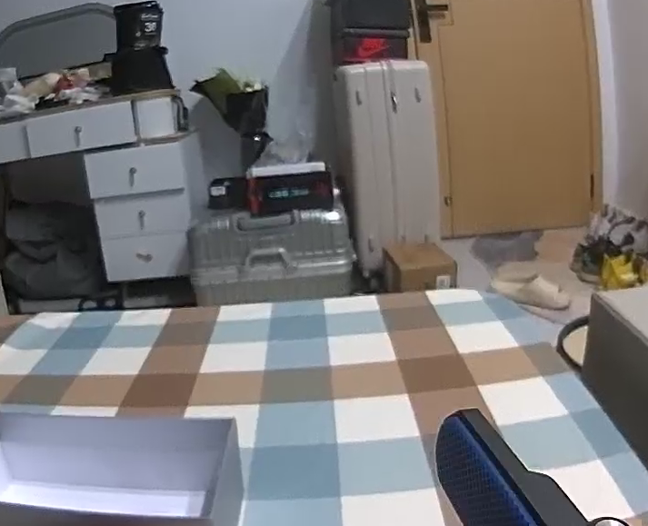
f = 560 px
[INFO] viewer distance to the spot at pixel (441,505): 0.34 m
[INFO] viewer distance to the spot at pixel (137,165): 1.75 m
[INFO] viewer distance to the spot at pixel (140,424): 0.34 m
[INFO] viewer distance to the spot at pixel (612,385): 0.46 m
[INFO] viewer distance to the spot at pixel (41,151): 1.69 m
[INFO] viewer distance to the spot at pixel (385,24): 1.74 m
